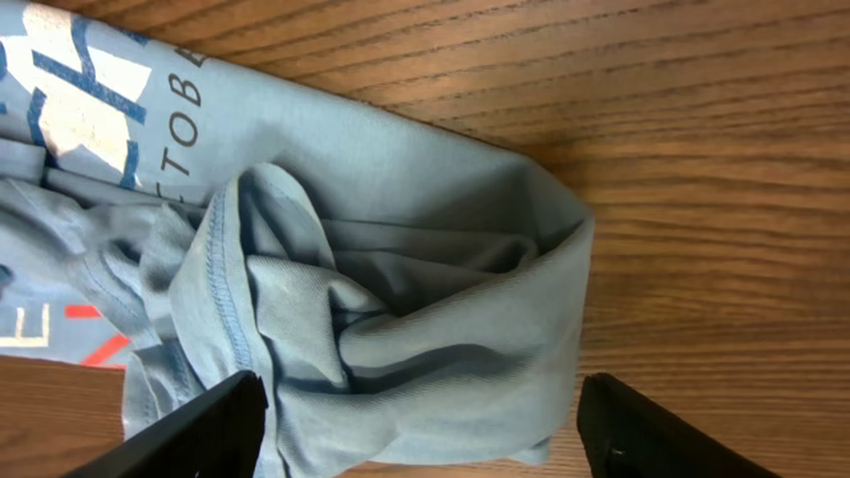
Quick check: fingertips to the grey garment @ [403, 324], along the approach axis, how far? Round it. 2 inches
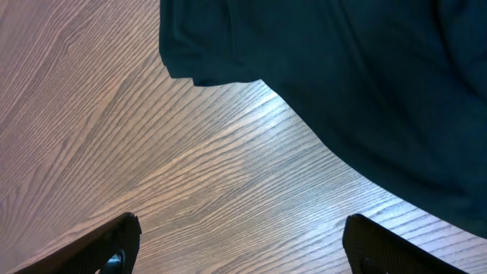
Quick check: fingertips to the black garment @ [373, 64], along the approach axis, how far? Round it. 6 inches
